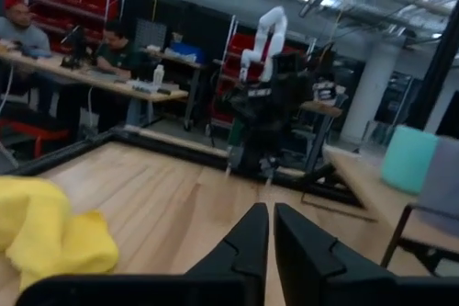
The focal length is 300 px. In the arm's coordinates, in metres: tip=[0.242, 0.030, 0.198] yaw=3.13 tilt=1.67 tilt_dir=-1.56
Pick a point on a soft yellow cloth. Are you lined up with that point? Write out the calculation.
Soft yellow cloth: at (14, 217)
Spot straight below the gripper: below the picture
Error right in the picture ≈ -0.237 m
Error up in the picture ≈ 0.200 m
Picture right, in the arm's axes = (cos(yaw), sin(yaw)) = (cos(3.13), sin(3.13)) = (-1.000, 0.012)
Picture up, in the arm's axes = (-sin(yaw), cos(yaw)) = (-0.012, -1.000)
Move = error right × picture right + error up × picture up = -0.237 × (-1.000, 0.012) + 0.200 × (-0.012, -1.000) = (0.235, -0.203) m
Goal = tip + move = (0.242, 0.030) + (0.235, -0.203) = (0.477, -0.173) m
Length of the move = √(0.235² + (-0.203)²) = 0.311 m
Lined up (within 0.02 m)? 0.311 ≥ 0.02, so no
